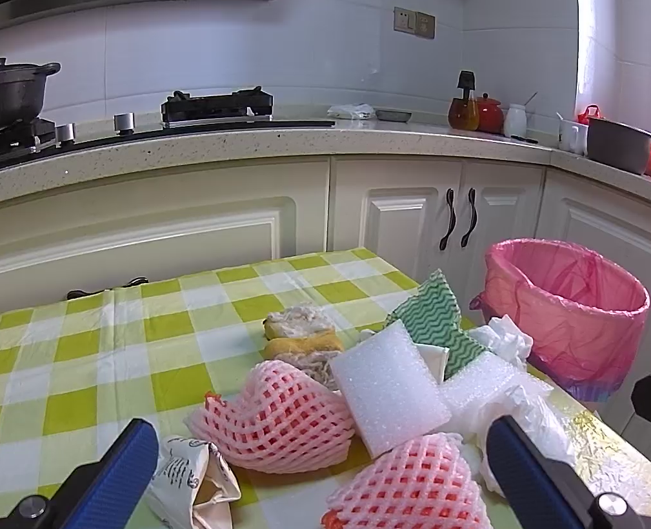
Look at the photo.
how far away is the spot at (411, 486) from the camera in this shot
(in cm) About 17.6 cm.
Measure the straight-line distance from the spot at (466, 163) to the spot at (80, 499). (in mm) The distance is about 816 mm.
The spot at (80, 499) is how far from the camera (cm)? It's 6.4 cm away.
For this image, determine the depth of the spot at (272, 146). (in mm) Somewhere near 551 mm.
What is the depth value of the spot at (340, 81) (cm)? 117.7 cm.
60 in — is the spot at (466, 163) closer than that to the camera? Yes
